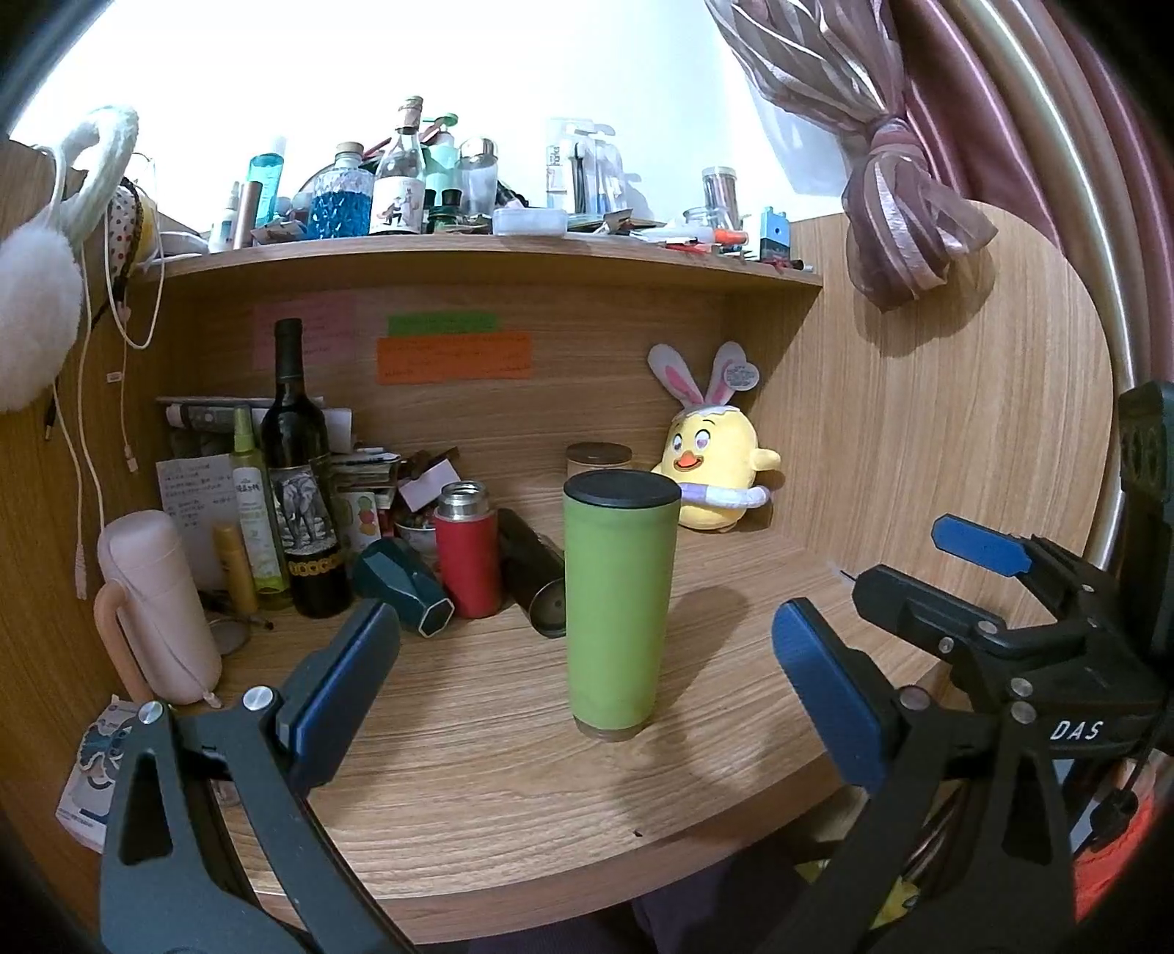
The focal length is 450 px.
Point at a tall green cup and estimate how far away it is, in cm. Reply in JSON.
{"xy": [617, 514], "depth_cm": 22.6}
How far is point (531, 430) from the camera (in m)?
0.64
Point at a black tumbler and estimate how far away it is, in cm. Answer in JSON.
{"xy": [532, 564], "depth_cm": 42.0}
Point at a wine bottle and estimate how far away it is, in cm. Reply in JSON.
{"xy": [295, 442], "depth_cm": 35.0}
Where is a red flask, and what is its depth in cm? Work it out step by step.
Location: (467, 518)
Edges: (437, 552), (497, 548)
Size in the image = √((497 - 437)² + (552 - 548)²) = 60 px
True size ≈ 5.7 cm
Distance from the camera = focal length · true size / size in the image = 450 · 5.7 / 60 = 42.8 cm
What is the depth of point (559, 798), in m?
0.23
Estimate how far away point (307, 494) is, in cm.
36.0
